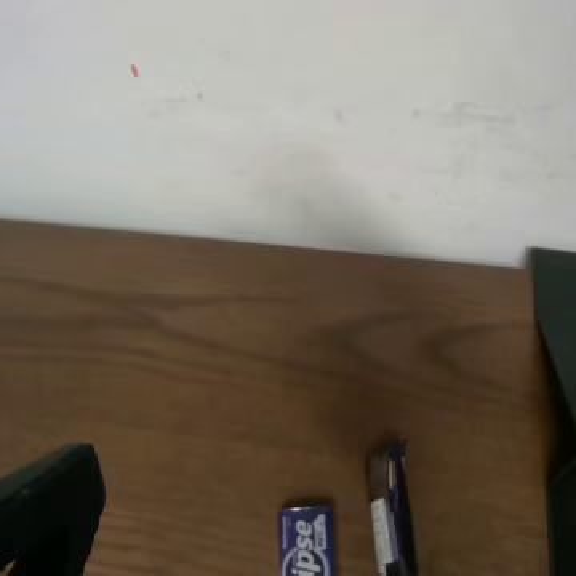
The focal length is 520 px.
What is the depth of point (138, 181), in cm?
54.0
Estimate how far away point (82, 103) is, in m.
0.473
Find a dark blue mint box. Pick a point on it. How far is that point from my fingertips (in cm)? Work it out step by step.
Where the fingertips would meet: pixel (331, 472), depth ≈ 9.5 cm
Dark blue mint box: pixel (306, 520), depth ≈ 36.4 cm
Ahead = object depth - fingertip depth = 36.4 - 9.5 = 26.9 cm
Right of the fingertips ≈ -2.0 cm
Down from the fingertips ≈ 13.0 cm
Total distance = √(ahead² + right² + down²) = √(26.9² + (-2.0)² + 13.0²) = 29.9 cm
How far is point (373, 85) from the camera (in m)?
0.424
